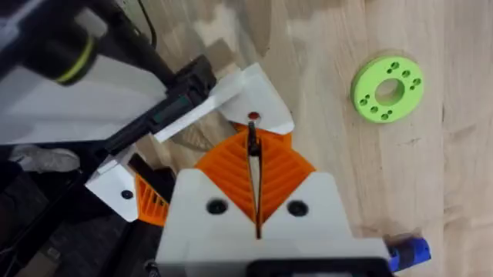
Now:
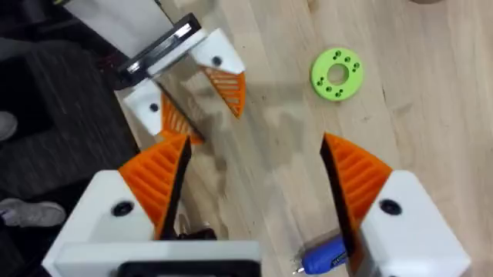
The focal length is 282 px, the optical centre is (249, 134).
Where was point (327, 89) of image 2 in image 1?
[372, 109]
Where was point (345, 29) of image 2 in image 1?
[410, 29]
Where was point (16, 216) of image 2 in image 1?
[32, 163]
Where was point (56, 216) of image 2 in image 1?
[71, 163]
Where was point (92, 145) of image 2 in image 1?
hidden
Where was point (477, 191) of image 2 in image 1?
out of view
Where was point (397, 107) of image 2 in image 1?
[455, 129]
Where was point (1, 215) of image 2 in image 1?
[18, 162]
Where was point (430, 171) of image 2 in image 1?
[477, 200]
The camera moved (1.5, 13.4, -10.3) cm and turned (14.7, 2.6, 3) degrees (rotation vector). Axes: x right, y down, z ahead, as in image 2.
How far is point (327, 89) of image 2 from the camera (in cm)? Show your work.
Match in image 1: (372, 109)
Lens distortion: small
With the camera's turn undone = (372, 109) rotated by (-14.7, -2.6, -3) degrees = (358, 176)
Parallax in y = 176 − 89 = 87 px
Pixels from centre = 176 − 134 = 42 px
Depth = (focal length × move down − pixels from centre × move ahead) / parallax = (282 × 13.4 − 42 × (-10.3)) / 87 = (3778.8 − (-432.6)) / 87 = 4211.4 / 87 = 48.4 cm
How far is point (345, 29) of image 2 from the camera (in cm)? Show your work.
Match in image 1: (410, 29)
Lens distortion: small
With the camera's turn undone = (410, 29) rotated by (-14.7, -2.6, -3) degrees = (381, 100)
Parallax in y = 100 − 29 = 71 px
Pixels from centre = 100 − 134 = -34 px
Depth = (focal length × move down − pixels from centre × move ahead) / parallax = (282 × 13.4 − (-34) × (-10.3)) / 71 = (3778.8 − 350.2) / 71 = 3428.6 / 71 = 48.3 cm
